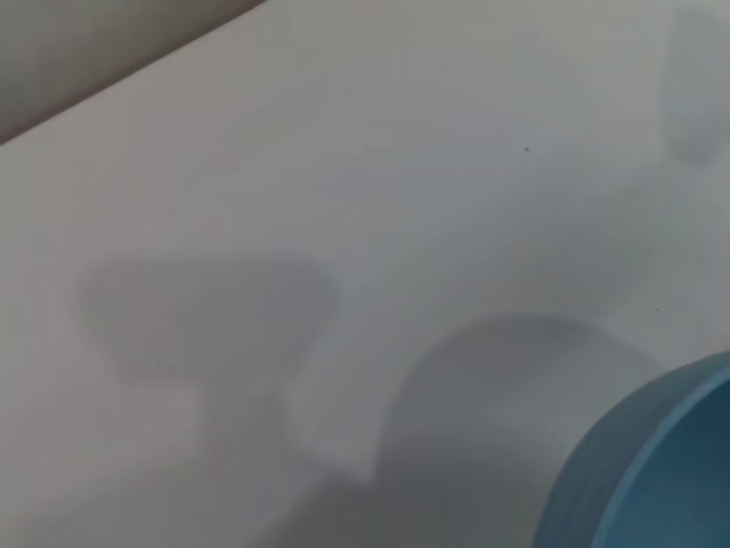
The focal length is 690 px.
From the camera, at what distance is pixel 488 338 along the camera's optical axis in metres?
0.292

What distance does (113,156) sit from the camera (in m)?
0.309

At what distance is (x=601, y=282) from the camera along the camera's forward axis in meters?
0.308

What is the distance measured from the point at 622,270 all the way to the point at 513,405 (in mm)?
83

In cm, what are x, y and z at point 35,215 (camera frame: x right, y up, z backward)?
(-13.5, 2.6, -29.5)

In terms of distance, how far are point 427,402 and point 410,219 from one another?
83mm

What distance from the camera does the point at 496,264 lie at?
30.6 cm

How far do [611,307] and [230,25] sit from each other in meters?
0.224

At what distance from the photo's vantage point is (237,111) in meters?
0.325

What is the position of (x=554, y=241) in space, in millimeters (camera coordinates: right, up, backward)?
(89, 16, -313)

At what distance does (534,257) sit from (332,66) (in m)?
0.134

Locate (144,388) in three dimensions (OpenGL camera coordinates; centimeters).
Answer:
(-8.3, -4.3, -27.1)

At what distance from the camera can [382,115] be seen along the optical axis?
331 millimetres

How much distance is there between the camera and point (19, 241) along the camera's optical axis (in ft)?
0.950

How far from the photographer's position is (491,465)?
0.272 m

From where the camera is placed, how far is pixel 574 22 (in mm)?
366

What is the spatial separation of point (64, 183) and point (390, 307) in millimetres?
150

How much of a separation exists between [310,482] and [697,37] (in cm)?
30.3
